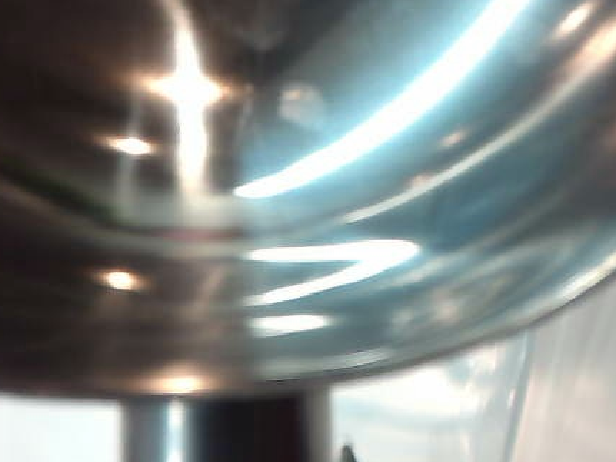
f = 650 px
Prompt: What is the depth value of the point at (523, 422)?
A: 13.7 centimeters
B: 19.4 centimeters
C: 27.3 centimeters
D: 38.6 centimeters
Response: B

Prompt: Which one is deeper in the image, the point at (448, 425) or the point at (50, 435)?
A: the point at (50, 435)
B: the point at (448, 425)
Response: A

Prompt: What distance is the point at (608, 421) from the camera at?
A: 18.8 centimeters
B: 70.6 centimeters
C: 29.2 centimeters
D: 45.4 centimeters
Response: A

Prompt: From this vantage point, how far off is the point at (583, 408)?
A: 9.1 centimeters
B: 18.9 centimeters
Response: B

